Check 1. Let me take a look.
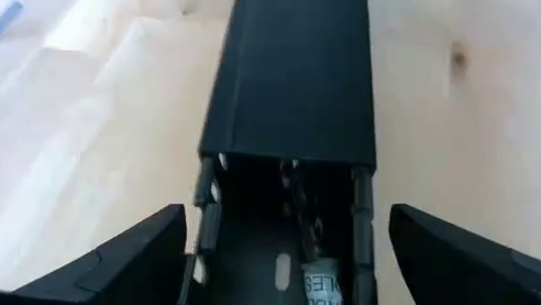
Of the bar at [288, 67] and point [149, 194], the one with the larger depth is point [149, 194].
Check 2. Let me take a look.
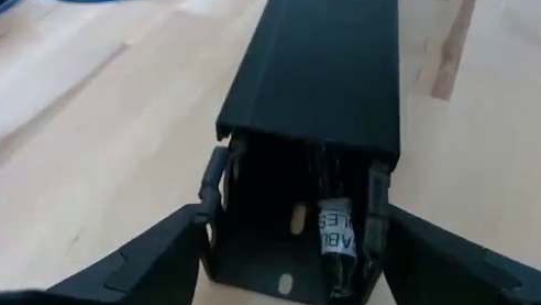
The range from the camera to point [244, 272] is 12 cm.
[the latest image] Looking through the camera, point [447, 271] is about 7 cm away.
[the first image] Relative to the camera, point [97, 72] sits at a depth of 19 cm.
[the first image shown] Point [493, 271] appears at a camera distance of 7 cm.
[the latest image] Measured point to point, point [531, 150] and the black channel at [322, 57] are 12 cm apart.
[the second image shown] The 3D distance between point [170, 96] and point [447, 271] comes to 15 cm.
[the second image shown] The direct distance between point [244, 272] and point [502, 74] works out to 18 cm.
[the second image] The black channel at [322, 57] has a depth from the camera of 12 cm.
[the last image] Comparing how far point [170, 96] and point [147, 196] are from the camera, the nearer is point [147, 196].
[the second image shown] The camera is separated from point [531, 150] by 16 cm.
